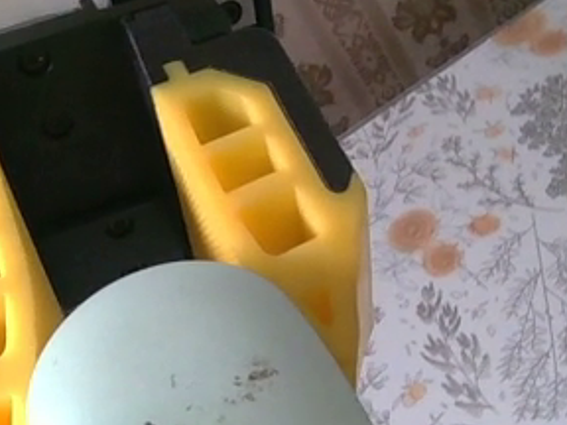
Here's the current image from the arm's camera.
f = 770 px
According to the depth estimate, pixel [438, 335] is 530 mm from the camera.
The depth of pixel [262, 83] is 136 mm.
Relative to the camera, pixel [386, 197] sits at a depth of 638 mm.
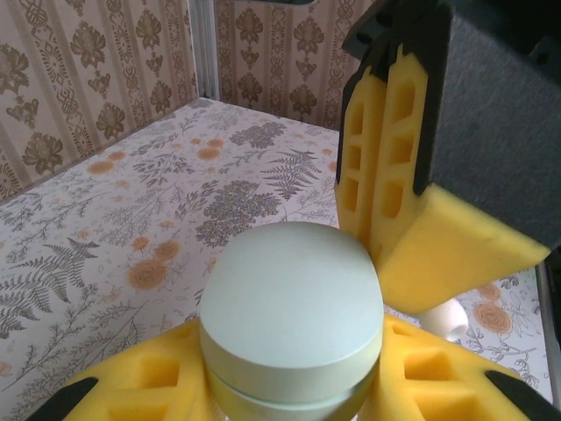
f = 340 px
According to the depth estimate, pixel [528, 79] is 69 mm from the camera.
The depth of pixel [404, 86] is 83 mm.
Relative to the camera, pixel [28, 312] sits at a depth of 358 mm.
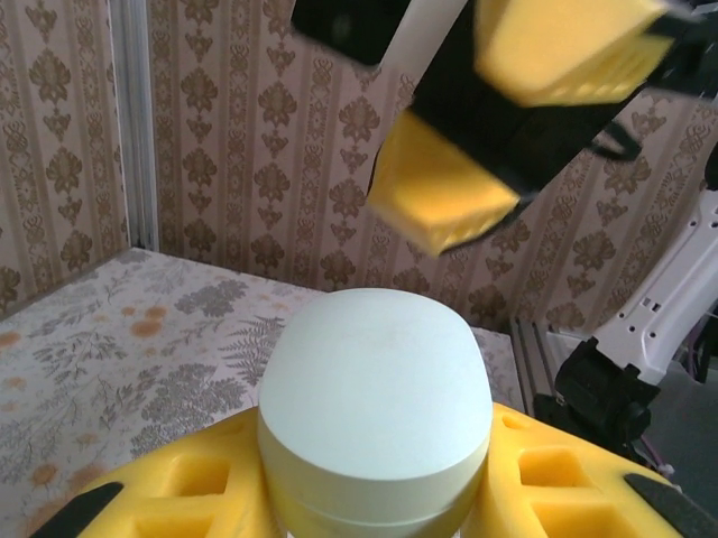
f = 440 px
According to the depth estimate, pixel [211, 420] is 484 mm from the camera.
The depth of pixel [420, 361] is 72 mm.
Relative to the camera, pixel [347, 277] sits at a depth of 830 mm.
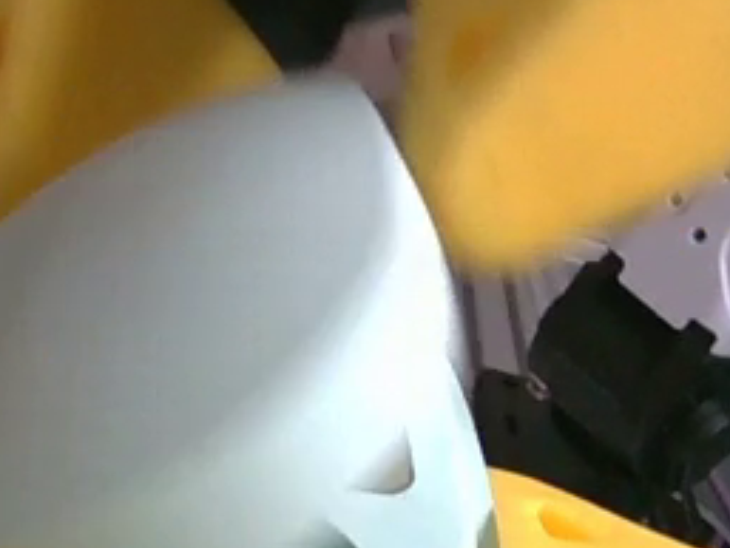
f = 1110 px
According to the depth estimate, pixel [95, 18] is 143 mm from the camera.
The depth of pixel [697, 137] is 96 mm.
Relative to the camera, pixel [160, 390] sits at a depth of 69 mm.
